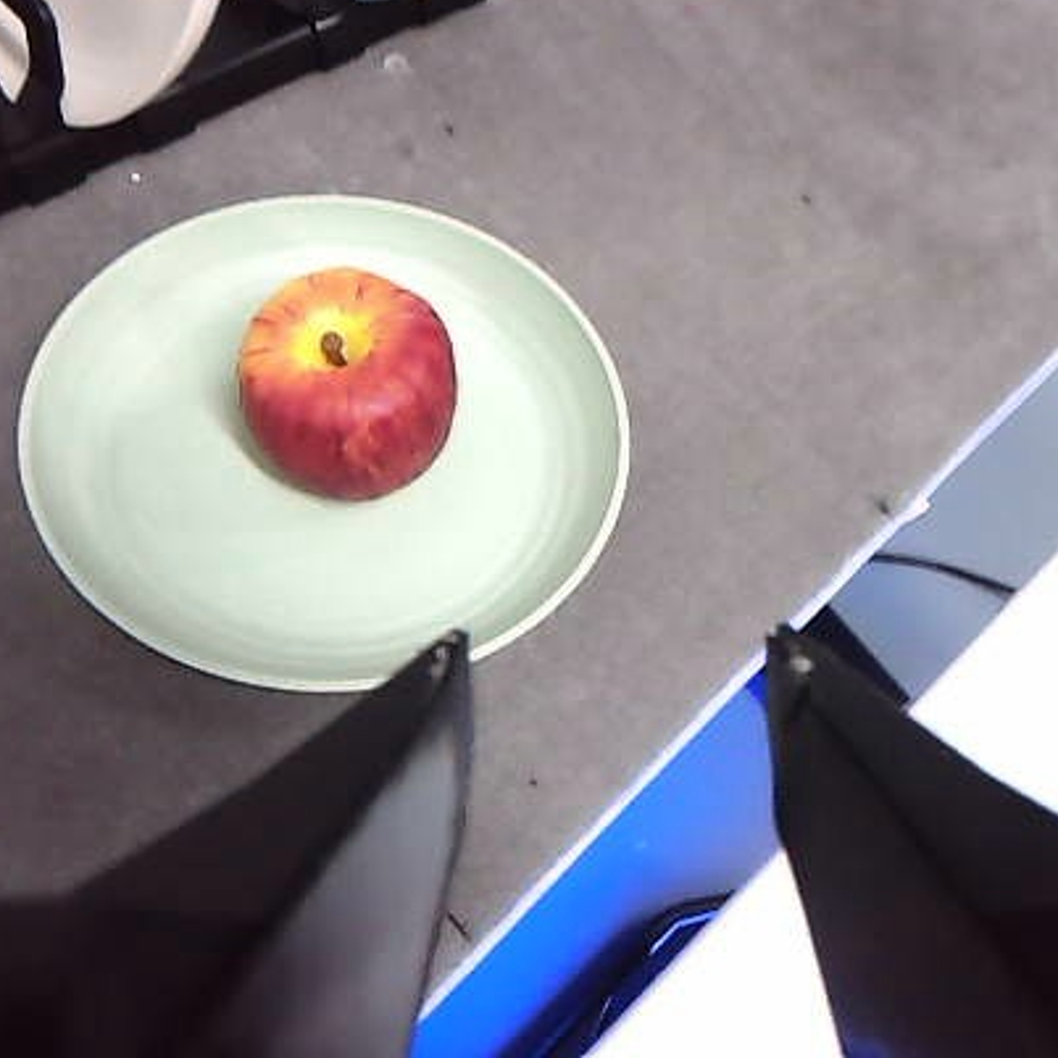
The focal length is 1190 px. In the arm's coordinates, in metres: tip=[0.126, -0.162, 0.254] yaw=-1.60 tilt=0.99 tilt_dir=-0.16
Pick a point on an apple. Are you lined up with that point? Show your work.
Apple: at (346, 359)
Going straight down, the gripper lands at: (448, 1035)
Error right in the picture ~ -0.050 m
Error up in the picture ~ 0.178 m
Picture right, in the arm's axes = (cos(yaw), sin(yaw)) = (cos(-1.60), sin(-1.60)) = (-0.029, -1.000)
Picture up, in the arm's axes = (-sin(yaw), cos(yaw)) = (1.000, -0.029)
Move = error right * picture right + error up * picture up = -0.050 * (-0.029, -1.000) + 0.178 * (1.000, -0.029) = (0.179, 0.045) m
Goal = tip + move = (0.126, -0.162) + (0.179, 0.045) = (0.305, -0.117) m
Distance to move = sqrt(0.179**2 + 0.045**2) = 0.185 m
Lined up (within 0.02 m)? 0.185 >= 0.02, so no
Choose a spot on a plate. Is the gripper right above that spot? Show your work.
Plate: at (246, 577)
Going straight down, the gripper lands at: (448, 1035)
Error right in the picture ~ -0.076 m
Error up in the picture ~ 0.130 m
Picture right, in the arm's axes = (cos(yaw), sin(yaw)) = (cos(-1.60), sin(-1.60)) = (-0.029, -1.000)
Picture up, in the arm's axes = (-sin(yaw), cos(yaw)) = (1.000, -0.029)
Move = error right * picture right + error up * picture up = -0.076 * (-0.029, -1.000) + 0.130 * (1.000, -0.029) = (0.132, 0.072) m
Goal = tip + move = (0.126, -0.162) + (0.132, 0.072) = (0.258, -0.090) m
Distance to move = sqrt(0.132**2 + 0.072**2) = 0.150 m
Lined up (within 0.02 m)? 0.150 >= 0.02, so no
